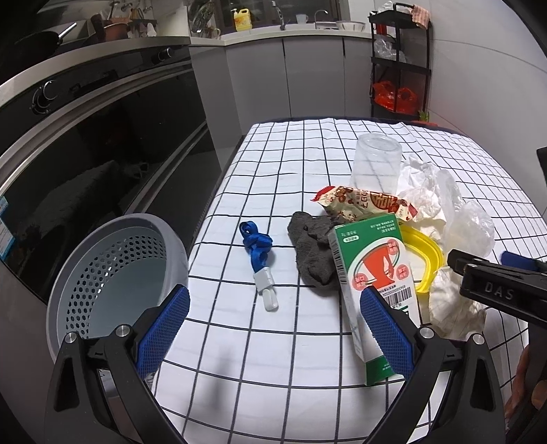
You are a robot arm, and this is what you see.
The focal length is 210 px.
Q1. Checking: how far is the clip at x=260, y=257 from my camera right now? In meters, please.
A1. About 0.197m.

Q2. Does the yellow lid at x=423, y=253 appear deeper in the image than the grey perforated bin at x=112, y=273?
A2. No.

Q3. How far from the camera would you say the red snack wrapper at x=366, y=203 is? In meters, please.
A3. About 0.208m.

Q4. Which has more distance from the camera: the checked tablecloth at x=275, y=342 or the dark grey sock at x=312, y=250?
A4. The dark grey sock.

Q5. Work out whether the spot at pixel x=421, y=247 or the spot at pixel x=119, y=122 is the more distant one.
A5. The spot at pixel x=119, y=122.

Q6. How far apart are the clip at x=260, y=257 and the checked tablecloth at x=275, y=342 in real space, point to point? In meters, please.
A6. About 0.079m.

